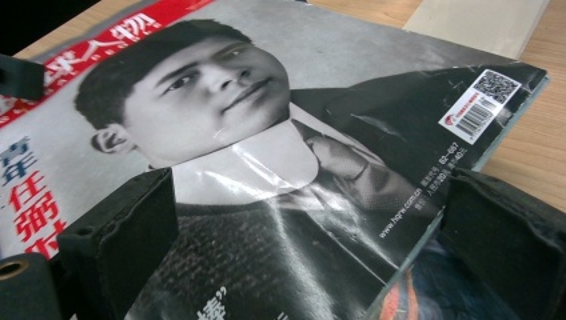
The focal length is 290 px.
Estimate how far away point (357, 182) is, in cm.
9.9
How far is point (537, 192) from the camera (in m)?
0.15
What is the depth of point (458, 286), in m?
0.09
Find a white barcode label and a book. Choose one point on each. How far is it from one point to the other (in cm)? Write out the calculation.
White barcode label: at (469, 118), depth ≈ 10.7 cm
Book: at (311, 112), depth ≈ 12.5 cm
Offset in the image plane ≈ 5.7 cm
Depth offset = 12.5 - 10.7 = 1.8 cm
Total distance = sqrt(offset in the image plane^2 + depth offset^2) = sqrt(5.7^2 + 1.8^2) = 6.0 cm
